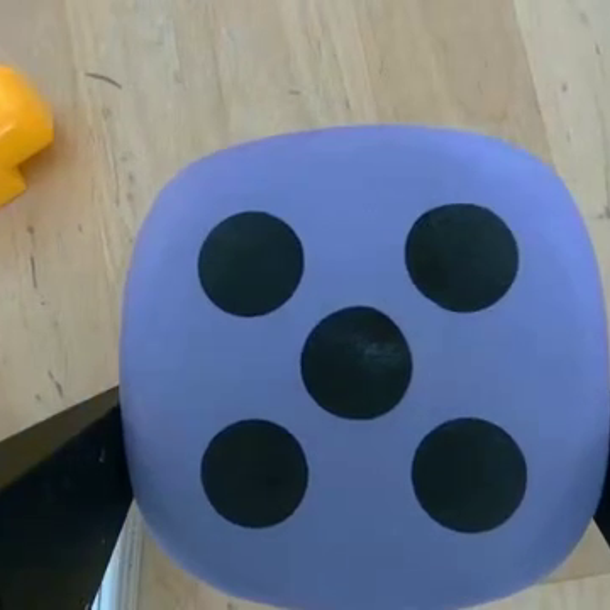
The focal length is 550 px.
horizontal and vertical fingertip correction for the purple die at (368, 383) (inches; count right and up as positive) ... [+0.0, +0.7]
